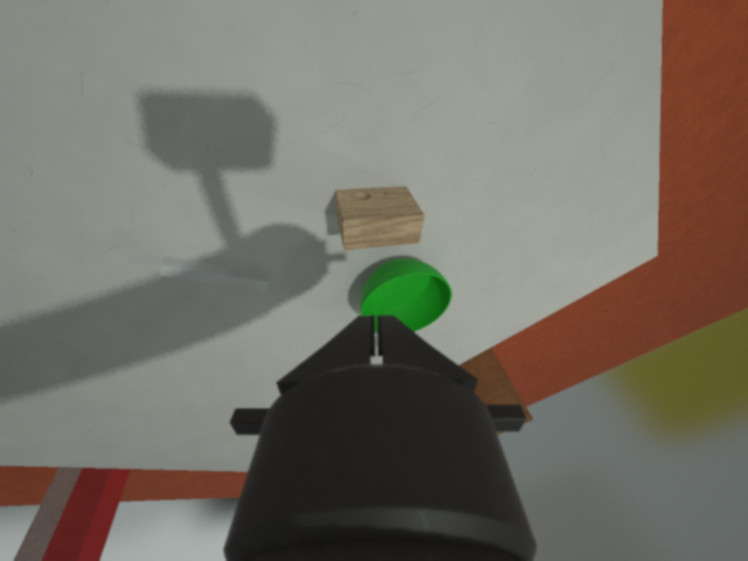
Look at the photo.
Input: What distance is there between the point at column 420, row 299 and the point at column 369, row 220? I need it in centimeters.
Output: 16.0
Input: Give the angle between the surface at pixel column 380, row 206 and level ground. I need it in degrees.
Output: 90
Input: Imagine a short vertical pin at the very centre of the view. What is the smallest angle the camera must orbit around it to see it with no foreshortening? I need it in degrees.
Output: 44
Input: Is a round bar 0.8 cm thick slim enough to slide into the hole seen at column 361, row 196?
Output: yep
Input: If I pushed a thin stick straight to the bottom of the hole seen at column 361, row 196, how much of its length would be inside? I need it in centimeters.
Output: 0.3
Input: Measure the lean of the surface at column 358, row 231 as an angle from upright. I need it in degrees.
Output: 90
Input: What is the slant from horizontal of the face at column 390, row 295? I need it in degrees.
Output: 0
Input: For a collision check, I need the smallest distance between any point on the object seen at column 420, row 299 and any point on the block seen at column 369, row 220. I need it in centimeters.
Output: 3.9
